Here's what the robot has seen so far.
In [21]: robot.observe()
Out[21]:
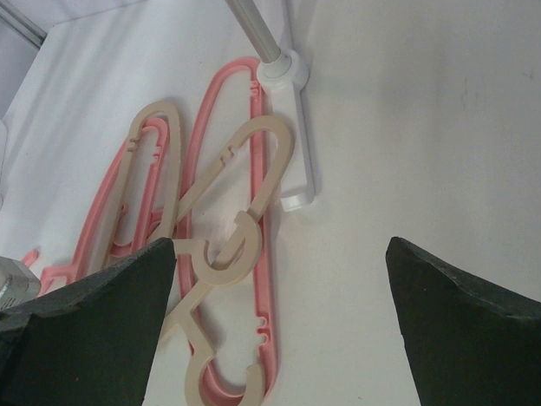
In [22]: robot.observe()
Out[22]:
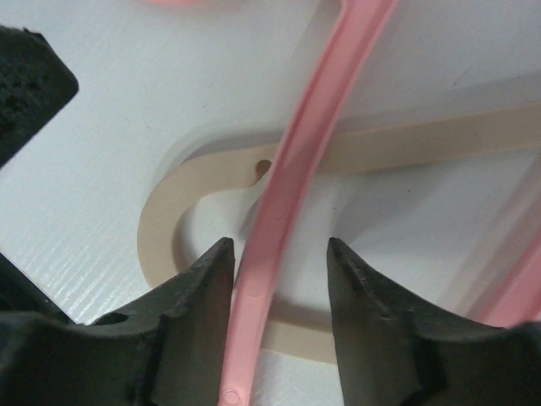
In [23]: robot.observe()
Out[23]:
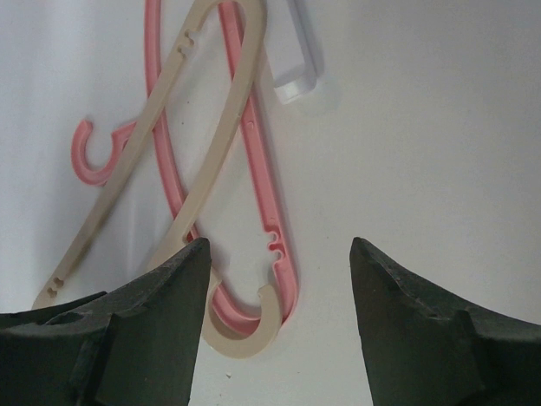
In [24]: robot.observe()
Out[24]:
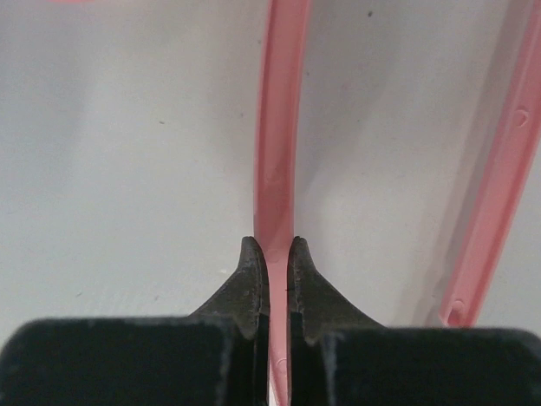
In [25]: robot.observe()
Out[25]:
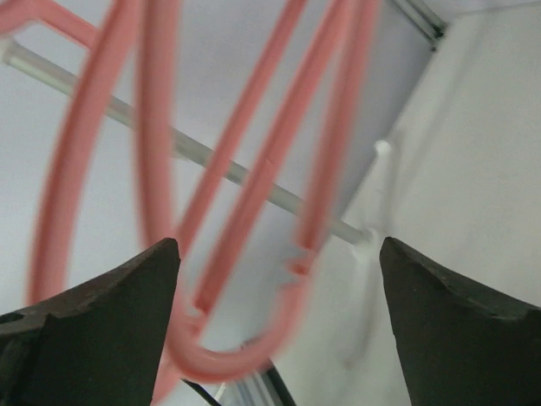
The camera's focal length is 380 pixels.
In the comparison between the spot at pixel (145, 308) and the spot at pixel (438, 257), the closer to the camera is the spot at pixel (145, 308).
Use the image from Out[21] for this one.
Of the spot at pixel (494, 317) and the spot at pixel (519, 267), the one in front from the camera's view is the spot at pixel (494, 317).
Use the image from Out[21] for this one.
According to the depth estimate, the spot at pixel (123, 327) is 10 cm from the camera.
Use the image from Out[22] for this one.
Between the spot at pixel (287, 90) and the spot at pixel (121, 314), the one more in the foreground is the spot at pixel (121, 314).
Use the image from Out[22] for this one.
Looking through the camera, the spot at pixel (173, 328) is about 7 cm away.
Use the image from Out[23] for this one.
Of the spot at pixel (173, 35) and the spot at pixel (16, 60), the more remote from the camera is the spot at pixel (16, 60).
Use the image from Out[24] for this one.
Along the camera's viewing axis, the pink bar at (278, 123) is 16 cm out.
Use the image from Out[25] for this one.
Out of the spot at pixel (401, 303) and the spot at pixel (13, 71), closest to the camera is the spot at pixel (401, 303).
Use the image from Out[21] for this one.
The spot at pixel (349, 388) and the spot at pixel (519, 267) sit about 16 cm from each other.
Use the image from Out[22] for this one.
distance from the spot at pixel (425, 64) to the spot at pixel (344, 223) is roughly 7 cm
